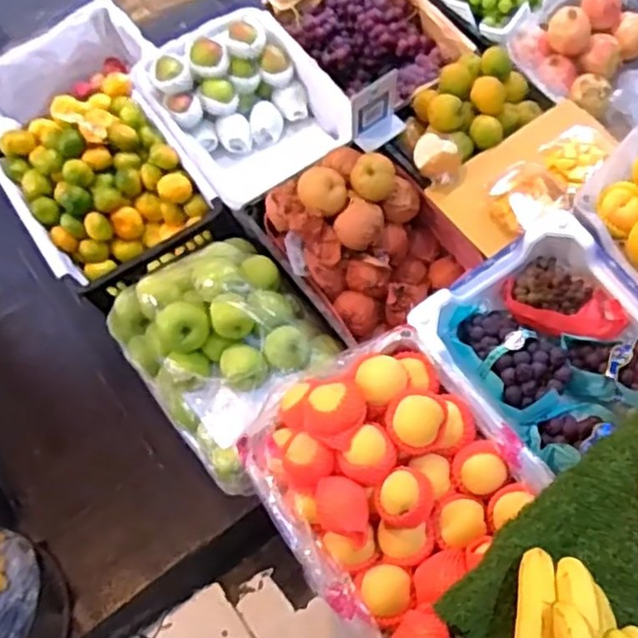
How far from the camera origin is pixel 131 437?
1.650m

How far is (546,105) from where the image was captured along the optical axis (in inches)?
59.33

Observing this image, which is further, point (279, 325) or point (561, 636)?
point (279, 325)

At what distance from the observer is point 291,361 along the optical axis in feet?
4.320

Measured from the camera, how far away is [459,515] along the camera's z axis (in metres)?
0.954

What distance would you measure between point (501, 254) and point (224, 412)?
63.0 centimetres

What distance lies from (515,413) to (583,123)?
0.670 meters

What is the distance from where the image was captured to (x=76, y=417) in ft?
5.698

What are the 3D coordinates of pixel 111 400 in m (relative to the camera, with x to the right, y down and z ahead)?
(-0.469, 0.218, 1.739)

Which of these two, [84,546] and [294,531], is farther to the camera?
[84,546]

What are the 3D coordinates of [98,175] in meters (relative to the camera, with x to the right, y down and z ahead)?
(-0.423, -0.276, 1.592)

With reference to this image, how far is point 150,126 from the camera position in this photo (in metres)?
1.646

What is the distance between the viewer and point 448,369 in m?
1.045

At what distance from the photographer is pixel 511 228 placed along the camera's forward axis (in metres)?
1.276

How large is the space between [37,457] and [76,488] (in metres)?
0.104

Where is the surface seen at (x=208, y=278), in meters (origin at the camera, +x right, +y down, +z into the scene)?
(-0.193, -0.064, 1.412)

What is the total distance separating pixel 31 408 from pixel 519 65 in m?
1.422

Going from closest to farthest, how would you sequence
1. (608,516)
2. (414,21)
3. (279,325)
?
(608,516)
(279,325)
(414,21)

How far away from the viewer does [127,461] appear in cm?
164.0

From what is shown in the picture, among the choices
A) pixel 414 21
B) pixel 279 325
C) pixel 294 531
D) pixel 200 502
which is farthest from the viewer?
pixel 414 21

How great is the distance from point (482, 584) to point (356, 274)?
92.8 centimetres

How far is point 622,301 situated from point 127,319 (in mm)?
961

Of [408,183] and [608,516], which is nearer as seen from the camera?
[608,516]
